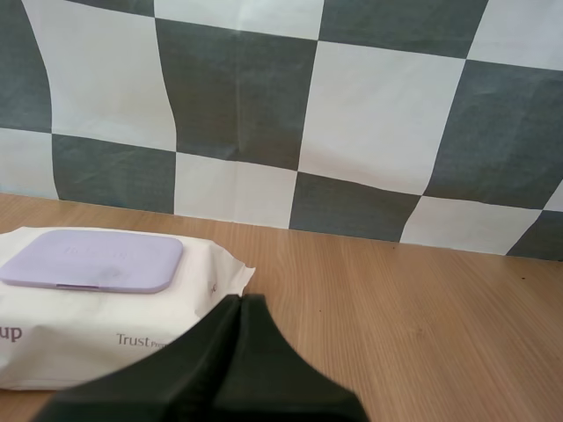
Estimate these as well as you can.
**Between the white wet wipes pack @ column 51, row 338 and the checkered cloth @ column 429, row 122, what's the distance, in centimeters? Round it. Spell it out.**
forty centimetres

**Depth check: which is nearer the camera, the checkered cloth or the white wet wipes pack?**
the white wet wipes pack

